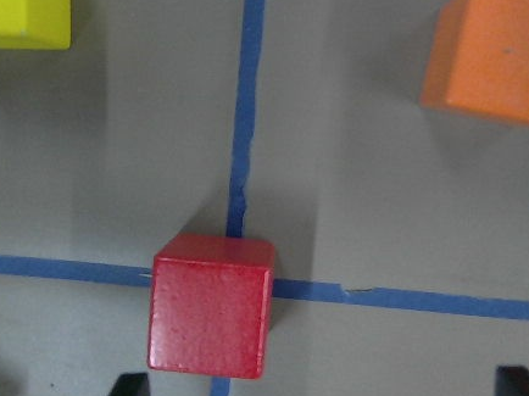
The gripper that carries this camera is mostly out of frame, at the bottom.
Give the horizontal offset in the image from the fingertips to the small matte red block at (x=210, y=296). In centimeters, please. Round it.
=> 4 left
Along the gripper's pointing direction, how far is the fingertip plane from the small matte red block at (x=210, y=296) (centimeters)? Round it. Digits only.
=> 7
